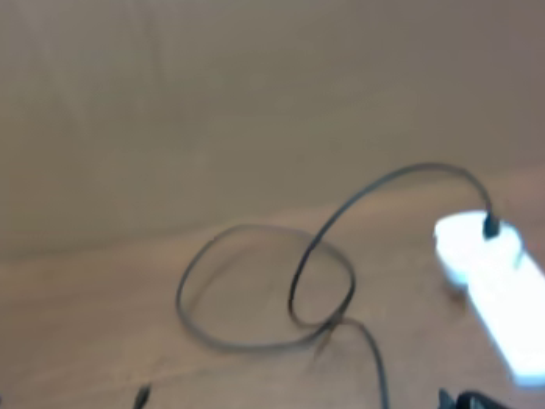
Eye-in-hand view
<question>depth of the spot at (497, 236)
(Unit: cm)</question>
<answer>49.6 cm</answer>
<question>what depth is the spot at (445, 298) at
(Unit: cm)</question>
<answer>52.4 cm</answer>
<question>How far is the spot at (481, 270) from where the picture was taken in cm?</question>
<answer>48.8 cm</answer>
